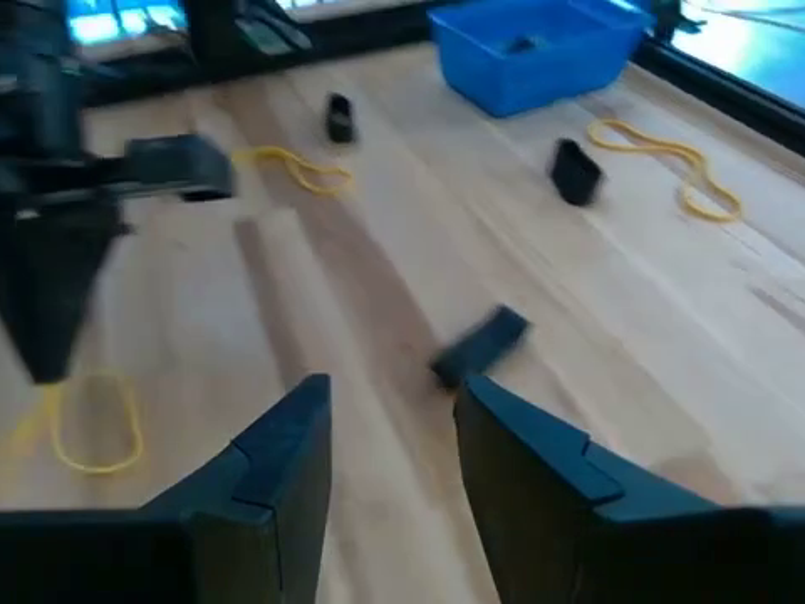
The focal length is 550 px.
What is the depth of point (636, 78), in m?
0.488
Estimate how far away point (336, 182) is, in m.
0.402
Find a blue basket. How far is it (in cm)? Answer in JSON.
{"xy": [508, 89], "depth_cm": 43.0}
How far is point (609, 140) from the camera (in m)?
0.420
